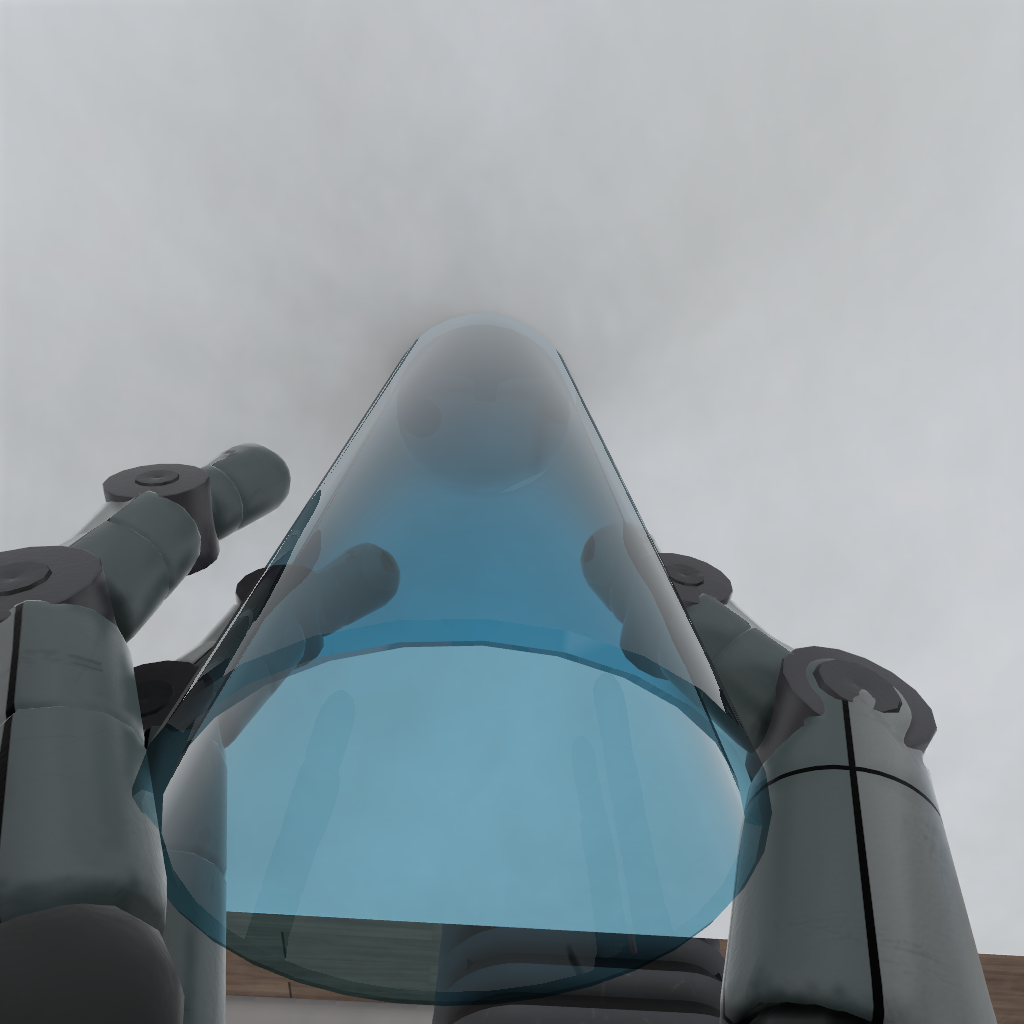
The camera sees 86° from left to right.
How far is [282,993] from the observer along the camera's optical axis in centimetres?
177.5

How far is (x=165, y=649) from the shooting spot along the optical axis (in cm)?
22.0

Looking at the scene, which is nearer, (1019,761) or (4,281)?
(4,281)

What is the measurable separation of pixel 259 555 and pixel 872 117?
0.756ft

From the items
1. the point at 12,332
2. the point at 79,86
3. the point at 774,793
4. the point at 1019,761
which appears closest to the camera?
the point at 774,793

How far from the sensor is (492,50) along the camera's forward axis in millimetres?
138

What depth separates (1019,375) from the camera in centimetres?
17.4

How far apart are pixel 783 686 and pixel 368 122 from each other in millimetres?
164

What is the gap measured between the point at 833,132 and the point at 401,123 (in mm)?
115

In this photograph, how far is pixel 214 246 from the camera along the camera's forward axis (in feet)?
0.516

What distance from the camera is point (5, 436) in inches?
7.15

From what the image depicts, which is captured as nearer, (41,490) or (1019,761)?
(41,490)

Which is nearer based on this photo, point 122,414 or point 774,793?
point 774,793

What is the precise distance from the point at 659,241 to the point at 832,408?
79mm

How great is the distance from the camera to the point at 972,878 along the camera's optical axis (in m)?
0.285

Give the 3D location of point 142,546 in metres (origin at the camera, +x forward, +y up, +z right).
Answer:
(0.081, -0.005, -0.055)

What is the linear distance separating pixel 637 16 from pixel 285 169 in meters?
0.098

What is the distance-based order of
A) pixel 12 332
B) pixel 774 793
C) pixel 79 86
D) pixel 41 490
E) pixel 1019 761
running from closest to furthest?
pixel 774 793
pixel 79 86
pixel 12 332
pixel 41 490
pixel 1019 761

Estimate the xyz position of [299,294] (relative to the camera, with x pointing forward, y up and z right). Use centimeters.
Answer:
(16.3, 6.5, -6.3)

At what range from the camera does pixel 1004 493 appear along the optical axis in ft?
0.627

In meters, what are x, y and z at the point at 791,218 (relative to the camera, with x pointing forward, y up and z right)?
(0.155, 0.083, 0.079)

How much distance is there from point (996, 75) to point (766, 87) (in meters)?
0.059

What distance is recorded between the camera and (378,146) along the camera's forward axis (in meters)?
0.147
